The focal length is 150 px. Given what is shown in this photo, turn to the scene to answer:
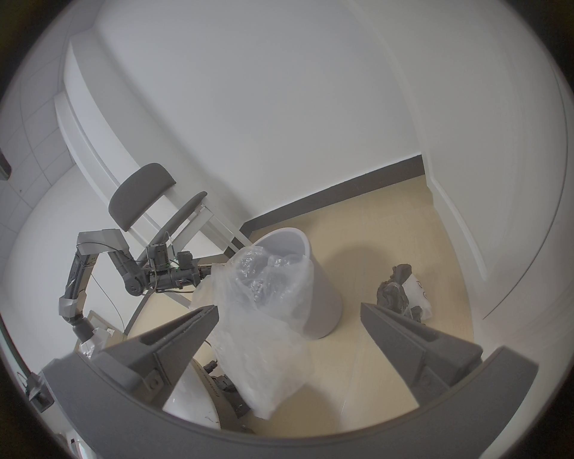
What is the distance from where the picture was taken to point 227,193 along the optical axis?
3.127ft

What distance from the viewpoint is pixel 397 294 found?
0.196m

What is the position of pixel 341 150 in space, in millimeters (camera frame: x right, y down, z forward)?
(223, -323, 569)

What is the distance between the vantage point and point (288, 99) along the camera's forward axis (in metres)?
0.479

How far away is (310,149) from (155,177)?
2.607 feet

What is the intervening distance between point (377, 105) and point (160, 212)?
51.35 inches

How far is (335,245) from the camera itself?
1.832 ft

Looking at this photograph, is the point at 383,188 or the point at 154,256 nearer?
the point at 154,256

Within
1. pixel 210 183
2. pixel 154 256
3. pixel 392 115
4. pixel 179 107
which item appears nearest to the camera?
pixel 154 256

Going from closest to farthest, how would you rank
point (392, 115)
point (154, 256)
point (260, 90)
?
point (154, 256)
point (392, 115)
point (260, 90)

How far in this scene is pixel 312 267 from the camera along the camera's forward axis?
24.9cm

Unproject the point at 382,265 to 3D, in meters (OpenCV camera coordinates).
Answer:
(0.272, 0.100, 0.390)

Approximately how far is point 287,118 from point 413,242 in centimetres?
62.7

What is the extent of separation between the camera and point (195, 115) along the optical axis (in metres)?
0.602

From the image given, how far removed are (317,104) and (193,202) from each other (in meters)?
0.566

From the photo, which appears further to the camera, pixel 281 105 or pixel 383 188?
pixel 383 188

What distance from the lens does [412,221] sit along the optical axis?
0.414 meters

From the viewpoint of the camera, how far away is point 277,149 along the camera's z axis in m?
0.650

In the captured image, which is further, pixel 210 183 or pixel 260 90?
pixel 210 183

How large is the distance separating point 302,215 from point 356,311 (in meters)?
0.600

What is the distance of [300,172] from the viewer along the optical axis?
70.4 cm

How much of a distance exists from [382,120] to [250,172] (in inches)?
25.61

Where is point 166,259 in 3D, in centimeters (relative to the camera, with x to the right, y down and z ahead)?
(-30.9, 7.5, 33.0)
